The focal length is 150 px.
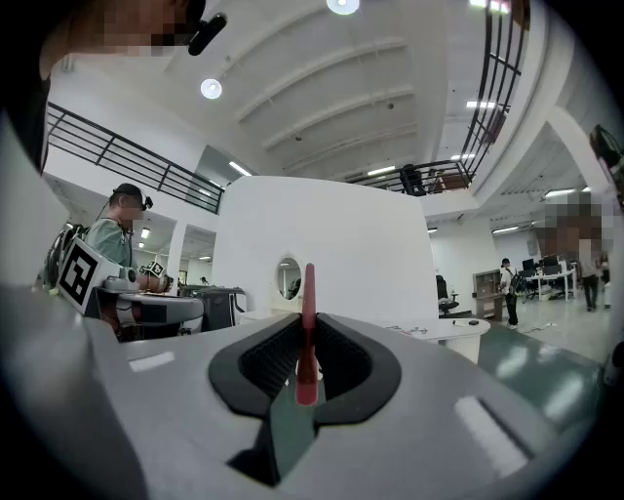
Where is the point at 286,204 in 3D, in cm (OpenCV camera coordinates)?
(-39.6, -66.9, 229.4)

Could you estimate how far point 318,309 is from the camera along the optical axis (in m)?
1.688

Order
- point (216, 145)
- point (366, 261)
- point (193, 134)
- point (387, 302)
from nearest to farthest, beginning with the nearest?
point (387, 302) → point (366, 261) → point (193, 134) → point (216, 145)

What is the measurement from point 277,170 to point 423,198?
17.503ft

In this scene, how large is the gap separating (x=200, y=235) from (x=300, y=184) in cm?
324.3

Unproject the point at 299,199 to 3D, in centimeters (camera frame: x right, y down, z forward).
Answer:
(-16.9, -71.0, 218.2)

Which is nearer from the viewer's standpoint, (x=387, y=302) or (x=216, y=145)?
(x=387, y=302)

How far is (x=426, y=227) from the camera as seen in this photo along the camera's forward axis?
4.288ft

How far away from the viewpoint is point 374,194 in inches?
64.67

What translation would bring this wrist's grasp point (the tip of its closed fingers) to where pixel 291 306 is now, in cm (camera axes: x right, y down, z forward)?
(-25.1, 72.4, 172.1)

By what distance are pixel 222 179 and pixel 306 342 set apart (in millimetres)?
5553

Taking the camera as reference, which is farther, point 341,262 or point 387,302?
point 341,262

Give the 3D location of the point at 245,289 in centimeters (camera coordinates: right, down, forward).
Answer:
(-112.5, 74.0, 235.2)

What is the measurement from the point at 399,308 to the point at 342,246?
35.66 inches

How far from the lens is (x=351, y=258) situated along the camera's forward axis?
1632 mm

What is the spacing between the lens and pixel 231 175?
14.613 feet

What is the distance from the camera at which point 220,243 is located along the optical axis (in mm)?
3062

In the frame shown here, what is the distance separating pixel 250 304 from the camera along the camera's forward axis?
7.314ft

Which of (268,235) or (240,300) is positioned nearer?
(240,300)

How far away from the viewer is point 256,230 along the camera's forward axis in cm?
250.6

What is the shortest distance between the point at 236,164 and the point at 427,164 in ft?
18.547

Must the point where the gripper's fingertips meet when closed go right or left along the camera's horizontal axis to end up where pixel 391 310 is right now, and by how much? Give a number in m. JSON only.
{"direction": "right", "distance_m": 0.820}

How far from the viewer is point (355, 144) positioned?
14.897 feet

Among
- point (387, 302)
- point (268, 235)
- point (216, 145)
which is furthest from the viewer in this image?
point (216, 145)

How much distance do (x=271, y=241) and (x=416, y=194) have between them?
3351mm

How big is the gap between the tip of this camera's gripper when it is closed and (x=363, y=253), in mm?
1585

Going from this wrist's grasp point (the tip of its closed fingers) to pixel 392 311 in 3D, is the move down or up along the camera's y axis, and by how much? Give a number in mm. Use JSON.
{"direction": "down", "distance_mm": 600}
